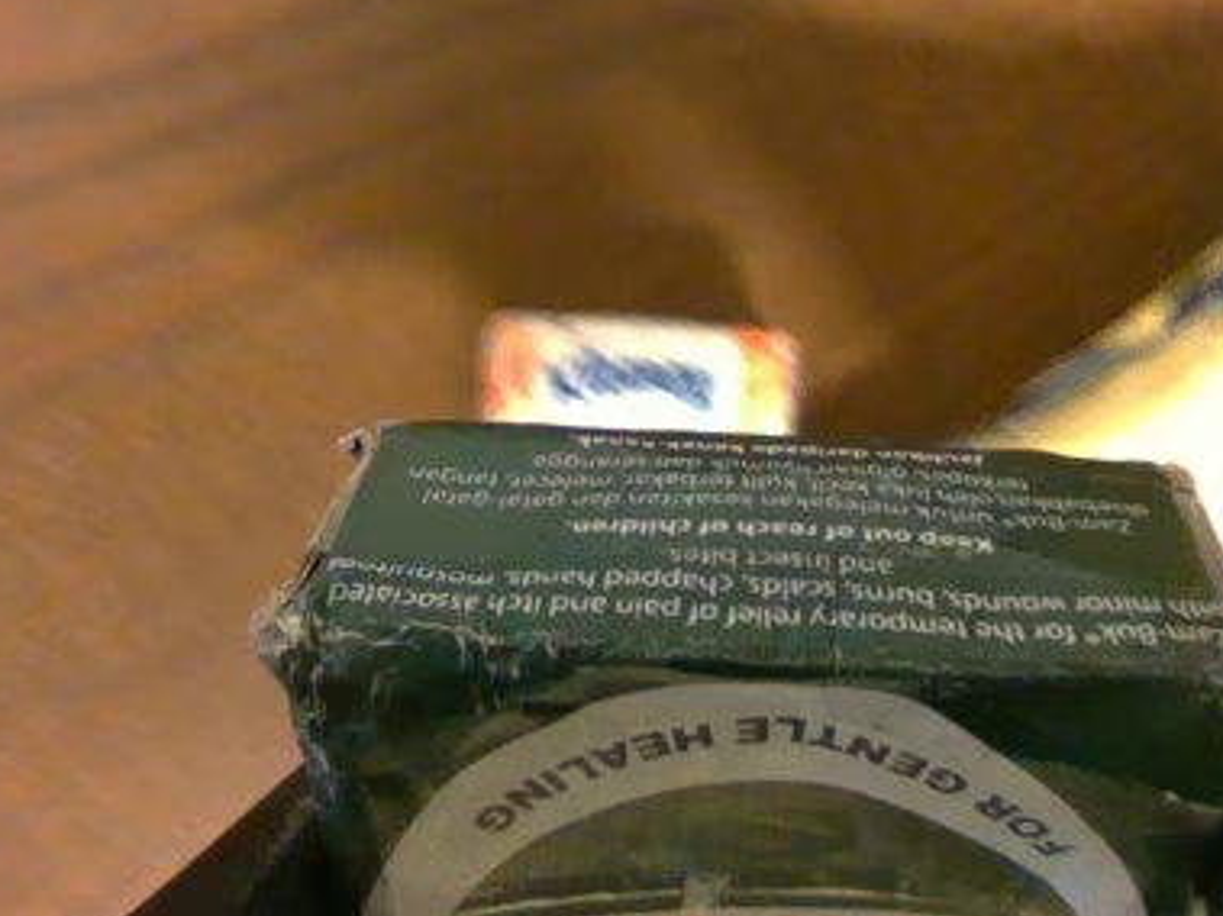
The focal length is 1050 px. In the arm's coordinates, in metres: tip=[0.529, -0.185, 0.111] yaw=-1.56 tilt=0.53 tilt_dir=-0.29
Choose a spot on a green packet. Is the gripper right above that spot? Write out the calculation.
Green packet: pixel (785, 714)
Where the gripper would land: (727, 792)
Gap right in the picture ≈ -0.002 m
Gap up in the picture ≈ 0.014 m
Picture right, in the arm's axes = (cos(yaw), sin(yaw)) = (cos(-1.56), sin(-1.56)) = (0.011, -1.000)
Picture up, in the arm's axes = (-sin(yaw), cos(yaw)) = (1.000, 0.011)
Move = gap right × picture right + gap up × picture up = -0.002 × (0.011, -1.000) + 0.014 × (1.000, 0.011) = (0.014, 0.002) m
New position = tip + move = (0.529, -0.185) + (0.014, 0.002) = (0.543, -0.183) m
Distance to move = √(0.014² + 0.002²) = 0.014 m
Lined up (within 0.02 m)? 0.014 < 0.02, so yes
